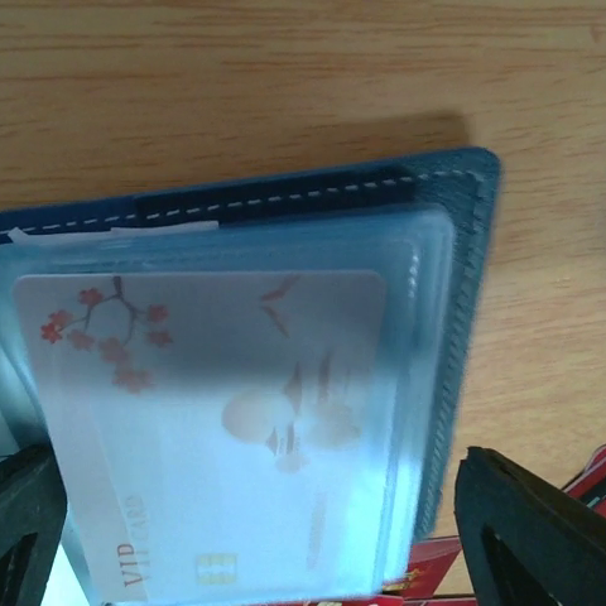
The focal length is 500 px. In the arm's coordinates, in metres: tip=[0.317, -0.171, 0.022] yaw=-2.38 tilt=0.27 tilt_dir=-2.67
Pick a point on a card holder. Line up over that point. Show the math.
Card holder: at (451, 186)
Spot straight below the gripper: (260, 474)
Error right in the image: about 0.036 m
Error up in the image: about 0.052 m
Image right, in the arm's axes = (cos(yaw), sin(yaw)) = (cos(-2.38), sin(-2.38)) = (-0.724, -0.690)
Image up, in the arm's axes = (-sin(yaw), cos(yaw)) = (0.690, -0.724)
Move = error right * image right + error up * image up = 0.036 * (-0.724, -0.690) + 0.052 * (0.690, -0.724) = (0.010, -0.062) m
New position = tip + move = (0.317, -0.171) + (0.010, -0.062) = (0.327, -0.233) m
Distance to move = sqrt(0.010^2 + (-0.062)^2) = 0.063 m
Already lined up (within 0.02 m)? 0.063 >= 0.02, so no
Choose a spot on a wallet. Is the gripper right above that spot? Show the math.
Wallet: at (234, 356)
Spot straight below the gripper: (260, 474)
Error right in the image: about -0.004 m
Error up in the image: about 0.029 m
Image right, in the arm's axes = (cos(yaw), sin(yaw)) = (cos(-2.38), sin(-2.38)) = (-0.724, -0.690)
Image up, in the arm's axes = (-sin(yaw), cos(yaw)) = (0.690, -0.724)
Move = error right * image right + error up * image up = -0.004 * (-0.724, -0.690) + 0.029 * (0.690, -0.724) = (0.023, -0.018) m
New position = tip + move = (0.317, -0.171) + (0.023, -0.018) = (0.340, -0.189) m
Distance to move = sqrt(0.023^2 + (-0.018)^2) = 0.029 m
Lined up (within 0.02 m)? 0.029 >= 0.02, so no
